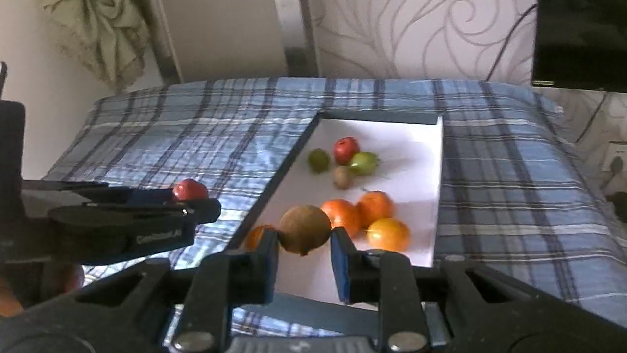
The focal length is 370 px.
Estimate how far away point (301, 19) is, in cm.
69.2
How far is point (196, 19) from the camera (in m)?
0.76
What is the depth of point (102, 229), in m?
0.15
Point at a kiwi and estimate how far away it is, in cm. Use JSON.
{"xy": [305, 228], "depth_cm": 13.6}
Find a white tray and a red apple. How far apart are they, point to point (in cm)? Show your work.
White tray: pixel (408, 150), depth ≈ 45.7 cm
Red apple: pixel (346, 148), depth ≈ 44.0 cm
Gap across the image ≈ 8.4 cm
Depth gap = 45.7 - 44.0 = 1.7 cm
Straight-line distance = √(gap across the image² + depth gap²) = √(8.4² + 1.7²) = 8.6 cm
